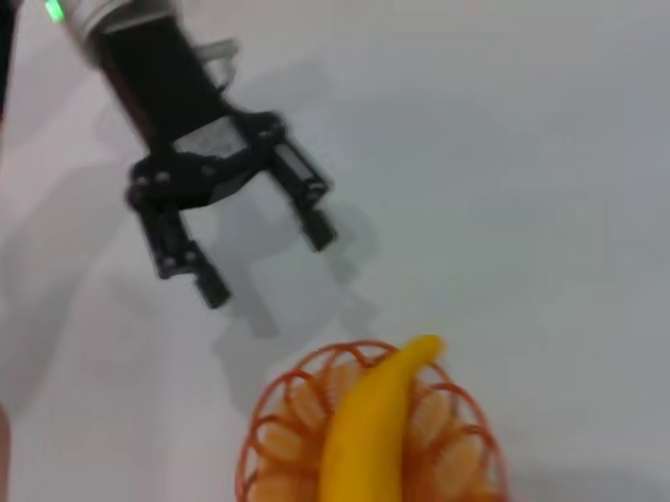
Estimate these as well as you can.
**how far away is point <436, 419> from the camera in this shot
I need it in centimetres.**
33.8 centimetres.

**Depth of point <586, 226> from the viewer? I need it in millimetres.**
Somewhere near 430 millimetres.

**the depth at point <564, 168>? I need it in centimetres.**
It's roughly 45.9 centimetres from the lens.

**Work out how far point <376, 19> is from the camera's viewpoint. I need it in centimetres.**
I'd say 56.3 centimetres.

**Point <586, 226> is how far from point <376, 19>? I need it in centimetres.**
It's about 26.7 centimetres.

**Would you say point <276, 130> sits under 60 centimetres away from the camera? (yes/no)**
Yes

